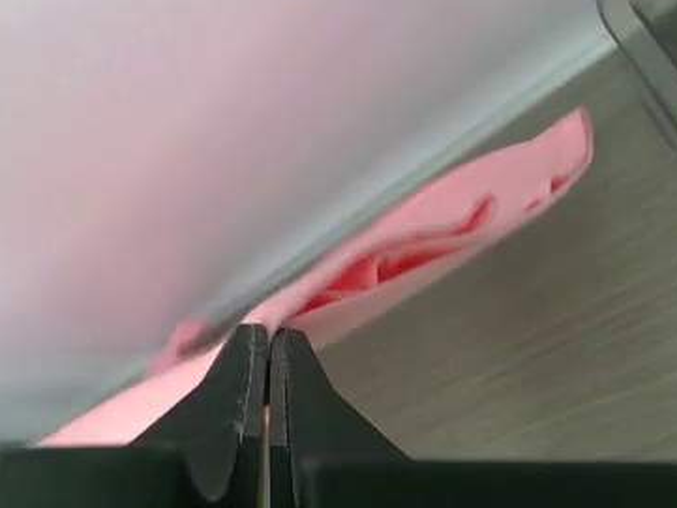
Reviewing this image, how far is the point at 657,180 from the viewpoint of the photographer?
1.522 feet

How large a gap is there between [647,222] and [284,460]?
0.433 metres

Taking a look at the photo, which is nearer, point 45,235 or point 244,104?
point 244,104

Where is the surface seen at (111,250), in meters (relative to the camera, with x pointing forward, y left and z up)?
(0.577, 0.182, 0.003)

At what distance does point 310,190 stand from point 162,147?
0.456ft

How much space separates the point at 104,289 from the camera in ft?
2.080

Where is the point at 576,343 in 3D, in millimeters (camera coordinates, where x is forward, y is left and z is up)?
(486, -153, -58)

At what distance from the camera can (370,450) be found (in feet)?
0.275

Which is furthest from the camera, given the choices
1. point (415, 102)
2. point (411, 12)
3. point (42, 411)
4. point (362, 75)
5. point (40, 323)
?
point (42, 411)

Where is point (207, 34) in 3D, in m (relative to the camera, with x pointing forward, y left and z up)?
(0.396, 0.072, 0.120)

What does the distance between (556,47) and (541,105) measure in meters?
0.043

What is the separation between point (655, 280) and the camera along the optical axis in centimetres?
45.8

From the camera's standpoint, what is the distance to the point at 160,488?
3.9 cm

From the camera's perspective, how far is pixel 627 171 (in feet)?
1.566

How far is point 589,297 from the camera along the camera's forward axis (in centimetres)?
48.3

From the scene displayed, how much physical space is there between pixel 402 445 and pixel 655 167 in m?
0.268

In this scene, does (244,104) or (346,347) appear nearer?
(244,104)

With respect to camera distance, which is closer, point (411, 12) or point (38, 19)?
point (38, 19)

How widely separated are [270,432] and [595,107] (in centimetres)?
46.1

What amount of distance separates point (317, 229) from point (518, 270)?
0.621 feet

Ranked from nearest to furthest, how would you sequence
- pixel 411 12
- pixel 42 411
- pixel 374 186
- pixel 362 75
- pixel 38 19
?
pixel 38 19 → pixel 411 12 → pixel 362 75 → pixel 374 186 → pixel 42 411

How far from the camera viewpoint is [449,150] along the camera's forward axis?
1.866ft

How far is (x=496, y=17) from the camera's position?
1.482ft
